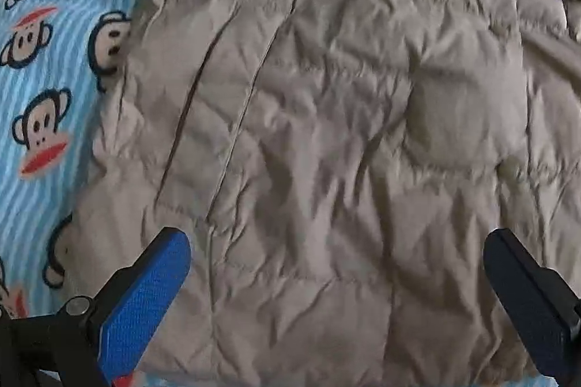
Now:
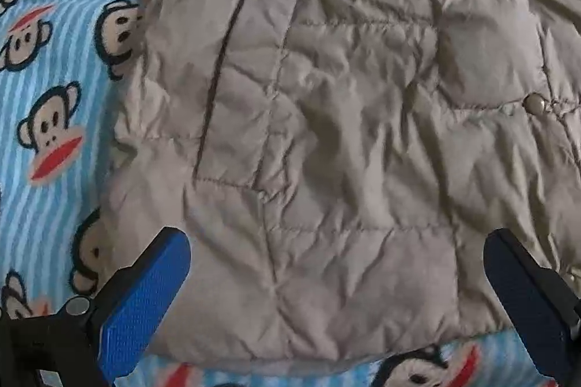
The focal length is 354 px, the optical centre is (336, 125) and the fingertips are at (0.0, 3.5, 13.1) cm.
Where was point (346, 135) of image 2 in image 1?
[298, 183]
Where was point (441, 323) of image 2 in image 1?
[364, 376]
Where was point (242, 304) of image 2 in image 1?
[181, 325]
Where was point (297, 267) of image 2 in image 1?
[234, 301]
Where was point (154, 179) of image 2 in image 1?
[119, 198]
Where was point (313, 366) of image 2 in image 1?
out of view
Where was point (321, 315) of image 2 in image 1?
[250, 348]
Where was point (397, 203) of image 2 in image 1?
[339, 256]
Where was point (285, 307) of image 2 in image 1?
[218, 335]
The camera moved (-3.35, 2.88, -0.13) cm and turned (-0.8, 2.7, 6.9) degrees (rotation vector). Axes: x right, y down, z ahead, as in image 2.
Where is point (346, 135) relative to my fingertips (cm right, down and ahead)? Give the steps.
Match in image 1: (298, 183)
Lens distortion: small
With the camera's turn undone = (298, 183) rotated by (0.8, -2.7, -6.9) degrees = (288, 183)
Disparity in x = 288 - 346 = -58 px
Pixels from centre = 288 - 336 = -48 px
Depth = (focal length · move right - pixels from centre · move ahead) / disparity = (354 · (-3.35) - (-48) · (-0.13)) / (-58) = (-1185.9 - 6.24) / (-58) = -1192.14 / (-58) = 20.6 cm
Right of the camera = (x - centre x) · depth / focal length = (346 - 336) · 20.6 / 354 = 0.6 cm
Down from the camera = (y - centre y) · depth / focal length = (135 - 125) · 20.6 / 354 = 0.6 cm
From the fingertips = (right, down, depth) - fingertips = (0.6, 0.6, 20.6) - (0.0, 3.5, 13.1) = (0.6, -2.9, 7.5) cm
Between the fingers? no
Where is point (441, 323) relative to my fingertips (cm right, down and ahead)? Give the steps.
Match in image 1: (364, 376)
Lens distortion: too large to triangulate
Depth by eye ≈ 16.8 cm
Right of the camera ≈ 5.8 cm
Down from the camera ≈ 11.0 cm
From the fingertips = (right, down, depth) - fingertips = (5.8, 11.0, 16.8) - (0.0, 3.5, 13.1) = (5.8, 7.5, 3.7) cm
Between the fingers? no
